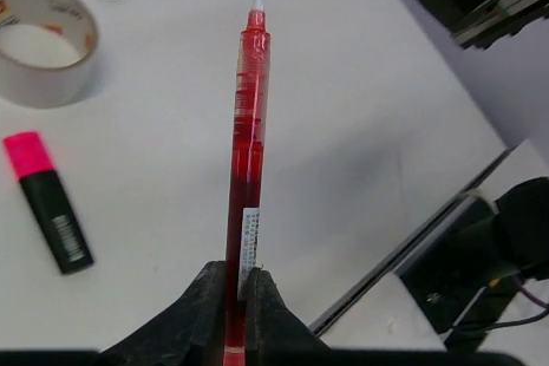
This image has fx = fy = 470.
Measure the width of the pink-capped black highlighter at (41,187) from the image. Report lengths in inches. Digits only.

0.9

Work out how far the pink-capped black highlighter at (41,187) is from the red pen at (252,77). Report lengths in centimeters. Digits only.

23.2

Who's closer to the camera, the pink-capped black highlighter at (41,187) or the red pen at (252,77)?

red pen

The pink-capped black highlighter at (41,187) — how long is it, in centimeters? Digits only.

10.5

